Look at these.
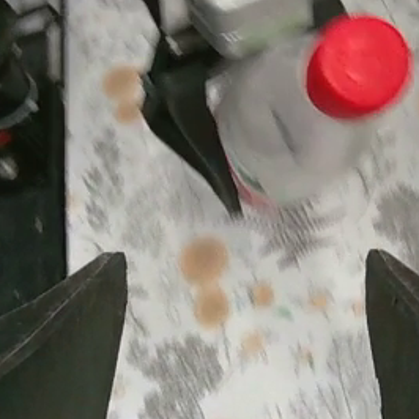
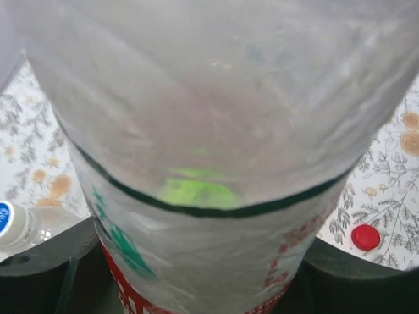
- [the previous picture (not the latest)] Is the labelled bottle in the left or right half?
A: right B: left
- A
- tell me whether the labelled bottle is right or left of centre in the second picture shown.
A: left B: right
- A
